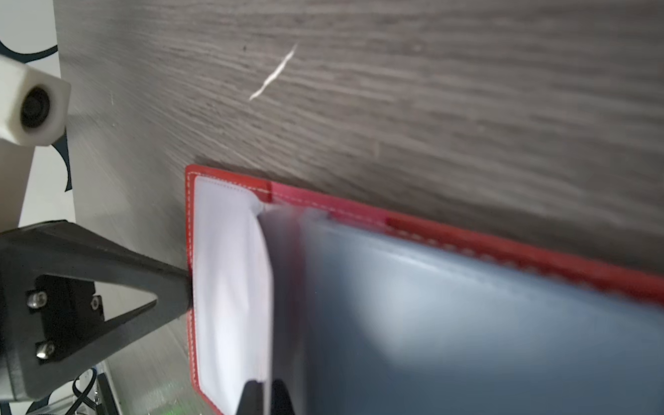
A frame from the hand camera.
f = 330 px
(1) How far away does point (416, 84) sit from the point where this was shot?
Solution: Point (416, 84) appears at a camera distance of 0.07 meters.
(2) How far off is point (160, 16) from whoever took this picture?
Solution: Measured from the camera, point (160, 16) is 0.14 meters away.
(3) How far from the camera would you say point (529, 23) is?
Solution: Measured from the camera, point (529, 23) is 0.05 meters away.
